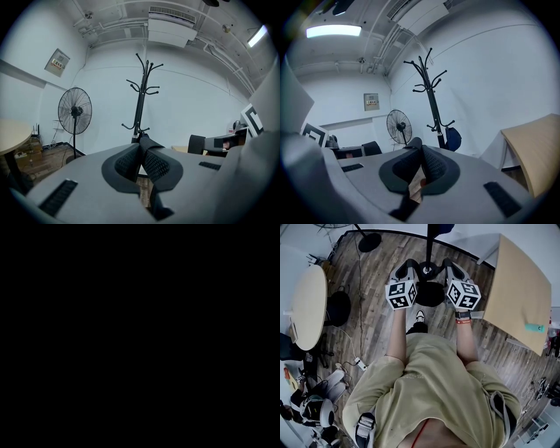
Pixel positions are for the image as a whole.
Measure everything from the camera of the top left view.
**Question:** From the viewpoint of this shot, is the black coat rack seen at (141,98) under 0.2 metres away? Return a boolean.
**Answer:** false

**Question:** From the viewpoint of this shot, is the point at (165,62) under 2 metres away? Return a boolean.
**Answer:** true

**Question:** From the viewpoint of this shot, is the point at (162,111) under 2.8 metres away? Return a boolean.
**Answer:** true

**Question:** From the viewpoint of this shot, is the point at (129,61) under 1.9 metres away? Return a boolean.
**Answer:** true

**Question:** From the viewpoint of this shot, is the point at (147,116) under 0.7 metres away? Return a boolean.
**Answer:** false

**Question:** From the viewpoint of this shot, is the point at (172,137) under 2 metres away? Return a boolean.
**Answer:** true

